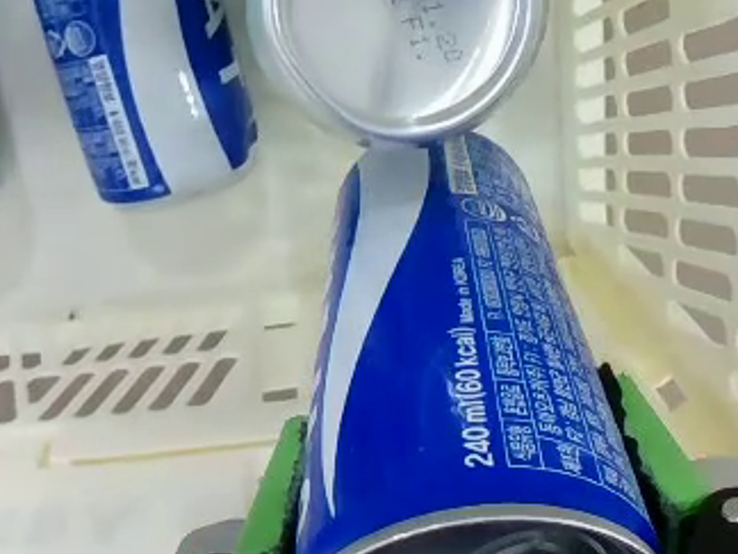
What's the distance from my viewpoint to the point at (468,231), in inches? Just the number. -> 5.8
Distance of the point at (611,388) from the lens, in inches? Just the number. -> 5.3
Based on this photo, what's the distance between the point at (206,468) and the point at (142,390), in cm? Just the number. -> 4.7
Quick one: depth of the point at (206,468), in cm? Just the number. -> 20.6
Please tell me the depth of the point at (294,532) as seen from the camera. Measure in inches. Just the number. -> 4.6
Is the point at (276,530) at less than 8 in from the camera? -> Yes.
